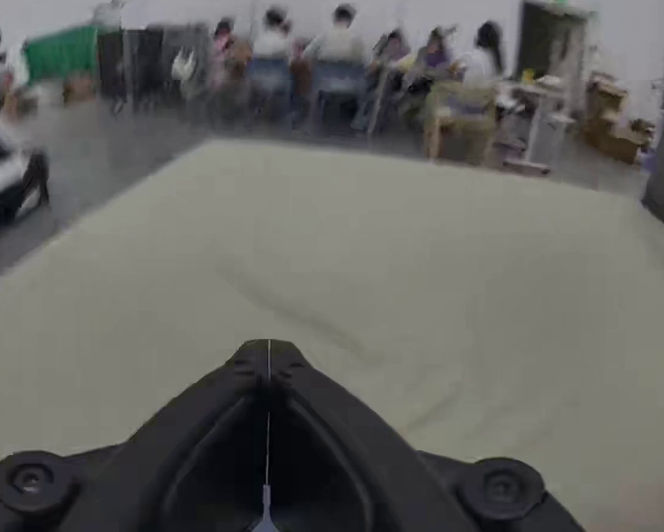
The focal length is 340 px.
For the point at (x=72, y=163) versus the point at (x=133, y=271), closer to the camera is the point at (x=133, y=271).
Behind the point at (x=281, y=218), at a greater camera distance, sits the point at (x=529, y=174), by 1.99 m.
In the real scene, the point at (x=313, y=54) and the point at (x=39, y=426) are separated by 3.19 m, point to point.
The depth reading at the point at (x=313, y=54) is 2.68 m.
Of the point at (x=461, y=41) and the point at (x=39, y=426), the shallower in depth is the point at (x=39, y=426).
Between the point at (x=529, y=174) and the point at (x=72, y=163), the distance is 4.21 m.
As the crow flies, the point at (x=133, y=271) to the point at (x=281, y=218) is 0.38 m.
